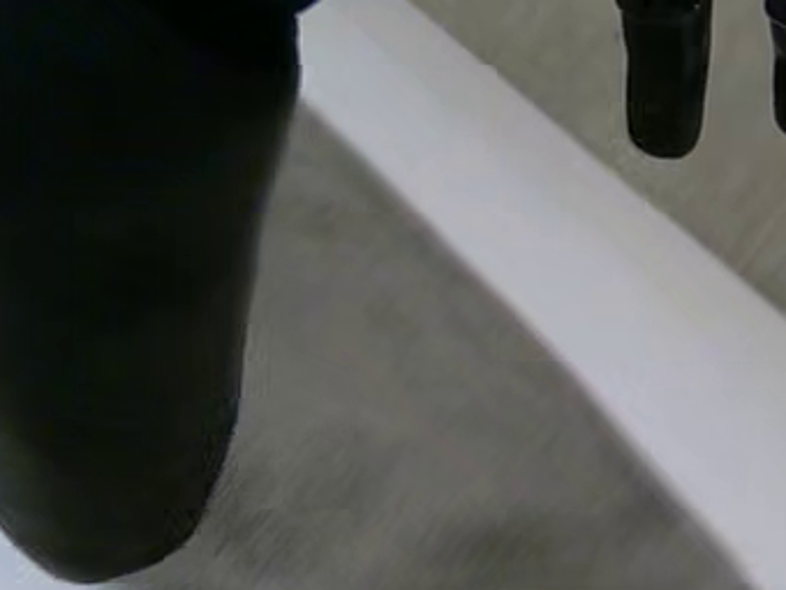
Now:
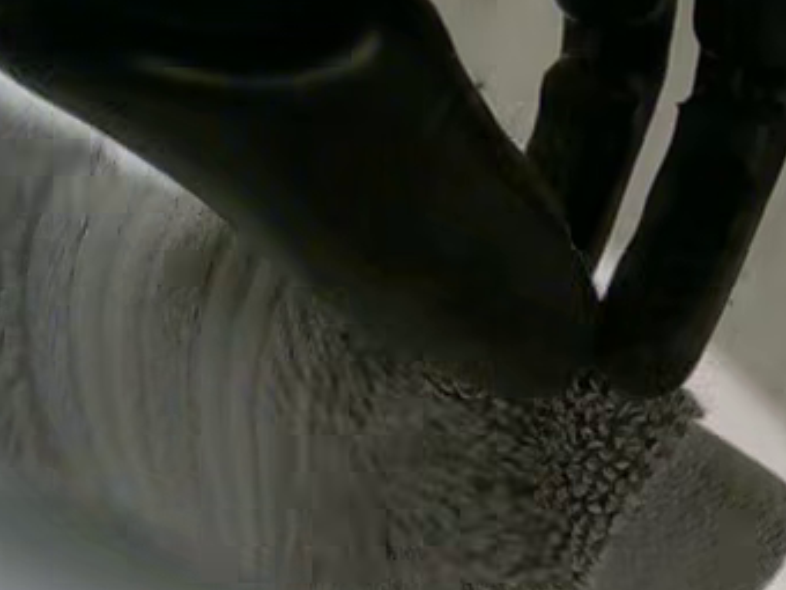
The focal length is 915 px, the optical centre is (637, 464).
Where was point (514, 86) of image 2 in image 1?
out of view
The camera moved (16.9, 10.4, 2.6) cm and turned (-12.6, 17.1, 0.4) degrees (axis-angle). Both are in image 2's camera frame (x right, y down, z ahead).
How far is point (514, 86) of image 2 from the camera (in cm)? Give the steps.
Match in image 1: out of view, so can't triangulate
Estimated depth ≈ 62.8 cm
